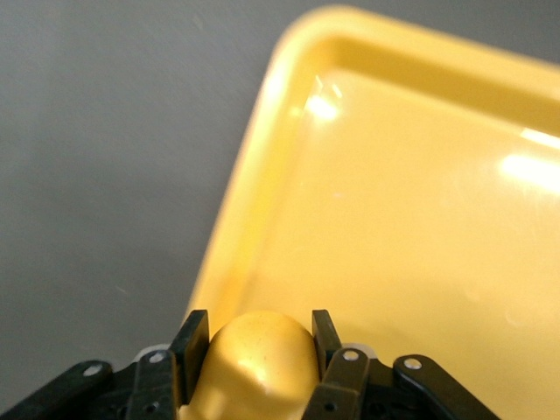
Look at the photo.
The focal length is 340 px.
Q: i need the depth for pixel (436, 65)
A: approx. 19.3cm
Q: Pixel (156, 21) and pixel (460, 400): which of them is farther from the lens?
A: pixel (156, 21)
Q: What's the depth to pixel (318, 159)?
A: approx. 22.8cm
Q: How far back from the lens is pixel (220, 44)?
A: approx. 23.6cm
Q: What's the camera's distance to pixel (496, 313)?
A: approx. 21.7cm
